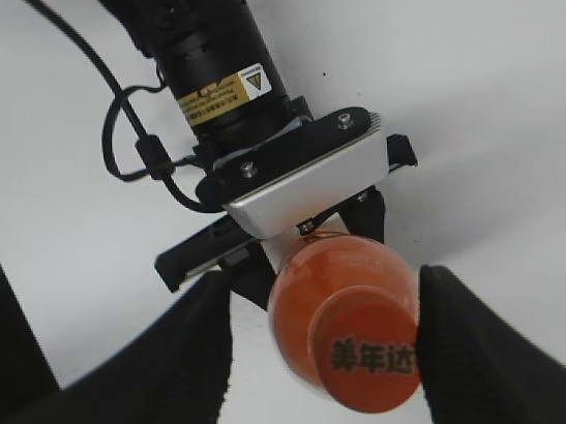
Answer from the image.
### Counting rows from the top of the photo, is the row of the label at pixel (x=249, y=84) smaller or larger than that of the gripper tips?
smaller

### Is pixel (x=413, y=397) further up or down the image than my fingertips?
down

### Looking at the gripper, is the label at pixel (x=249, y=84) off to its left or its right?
left

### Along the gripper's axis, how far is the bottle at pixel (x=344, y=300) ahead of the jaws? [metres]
0.009 metres

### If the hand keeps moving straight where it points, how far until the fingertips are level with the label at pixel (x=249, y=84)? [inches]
6.0 inches

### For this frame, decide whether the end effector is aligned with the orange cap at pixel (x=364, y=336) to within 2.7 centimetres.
yes

